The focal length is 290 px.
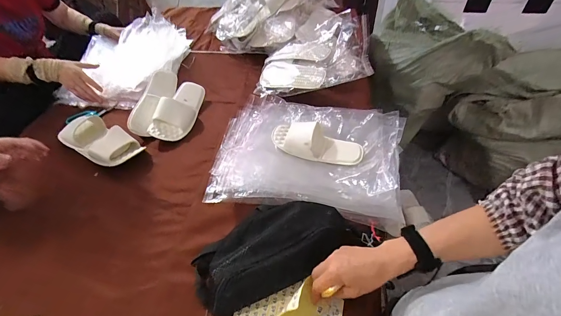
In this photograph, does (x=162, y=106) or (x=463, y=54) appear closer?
(x=162, y=106)

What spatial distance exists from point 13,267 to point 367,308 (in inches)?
26.19

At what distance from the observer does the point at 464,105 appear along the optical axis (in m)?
1.432

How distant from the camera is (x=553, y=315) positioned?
0.612ft

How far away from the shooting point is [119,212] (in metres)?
0.637

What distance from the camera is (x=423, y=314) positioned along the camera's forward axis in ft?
1.162

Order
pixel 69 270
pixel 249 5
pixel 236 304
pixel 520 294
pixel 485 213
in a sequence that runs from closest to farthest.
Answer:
pixel 520 294, pixel 485 213, pixel 236 304, pixel 69 270, pixel 249 5

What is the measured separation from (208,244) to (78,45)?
110.7 centimetres

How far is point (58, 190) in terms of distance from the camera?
0.668m

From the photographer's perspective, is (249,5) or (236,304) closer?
(236,304)

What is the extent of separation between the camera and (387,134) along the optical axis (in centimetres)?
70.7

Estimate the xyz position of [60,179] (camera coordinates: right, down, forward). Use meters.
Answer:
(-0.530, 0.051, 0.690)

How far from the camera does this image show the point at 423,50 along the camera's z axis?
1.295m

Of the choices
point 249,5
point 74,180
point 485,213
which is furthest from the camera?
point 249,5

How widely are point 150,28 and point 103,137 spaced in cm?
51.3

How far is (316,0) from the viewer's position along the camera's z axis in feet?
3.520

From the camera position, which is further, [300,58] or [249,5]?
[249,5]

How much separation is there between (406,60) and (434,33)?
23.0cm

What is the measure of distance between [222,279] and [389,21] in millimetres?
1438

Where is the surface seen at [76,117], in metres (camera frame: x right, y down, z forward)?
(-0.595, -0.119, 0.835)

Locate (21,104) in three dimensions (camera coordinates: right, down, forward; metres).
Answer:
(-0.882, -0.181, 0.976)

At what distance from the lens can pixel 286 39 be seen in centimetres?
99.2

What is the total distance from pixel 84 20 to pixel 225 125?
0.821 meters
